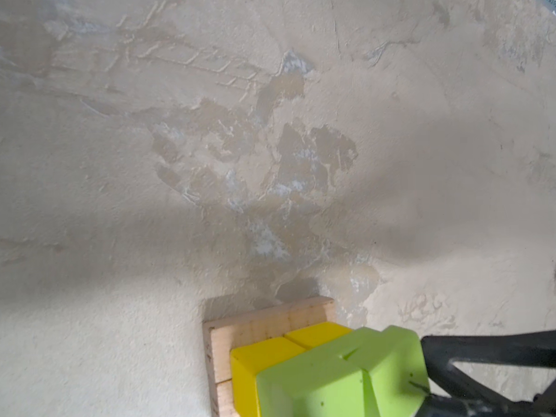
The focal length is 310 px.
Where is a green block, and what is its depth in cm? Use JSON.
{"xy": [390, 360], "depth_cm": 12.2}
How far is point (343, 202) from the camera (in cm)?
20.6
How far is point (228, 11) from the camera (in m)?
0.164
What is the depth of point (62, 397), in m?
0.130
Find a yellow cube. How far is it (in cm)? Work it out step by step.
Location: (319, 334)
Edges: (293, 342), (346, 327)
Size in the image = sqrt((346 - 293)**2 + (342 - 327)**2) = 55 px
True size ~ 3.0 cm
Distance = focal length * true size / size in the image = 310 * 3.0 / 55 = 16.9 cm
